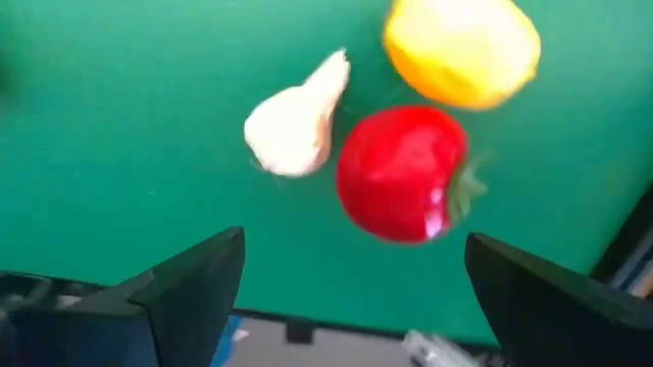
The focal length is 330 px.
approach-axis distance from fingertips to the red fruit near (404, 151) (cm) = 4.3
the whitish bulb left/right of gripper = left
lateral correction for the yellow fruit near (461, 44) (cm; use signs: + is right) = +4.4
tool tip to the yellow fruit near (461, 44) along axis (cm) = 4.8
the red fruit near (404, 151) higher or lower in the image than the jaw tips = higher
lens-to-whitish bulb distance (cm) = 16.3
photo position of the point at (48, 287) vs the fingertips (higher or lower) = lower
